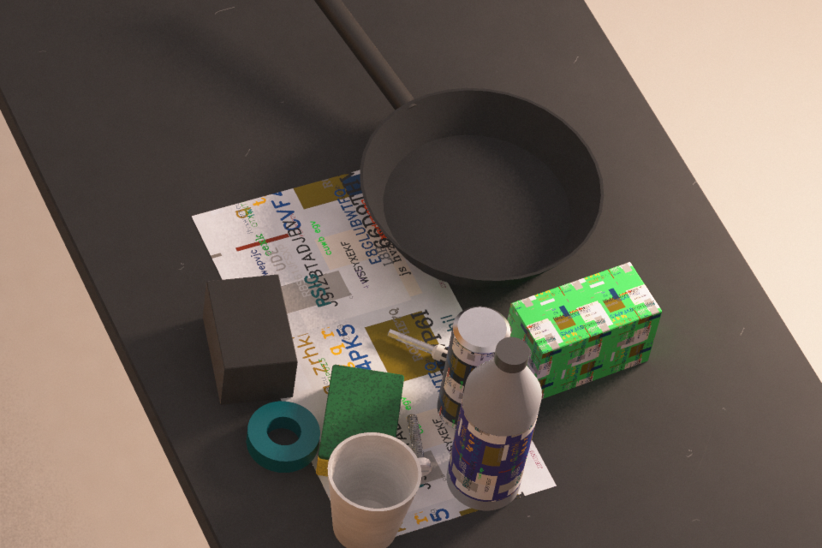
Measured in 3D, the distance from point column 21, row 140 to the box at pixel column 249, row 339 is 1.2 feet.
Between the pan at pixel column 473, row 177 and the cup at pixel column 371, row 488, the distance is 1.3 feet.
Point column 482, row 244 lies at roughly 10.4 feet from the camera.
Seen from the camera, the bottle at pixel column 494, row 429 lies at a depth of 9.4 feet.
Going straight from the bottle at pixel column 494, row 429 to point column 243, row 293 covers 1.0 feet.
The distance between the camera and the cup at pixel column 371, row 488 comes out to 9.7 feet.
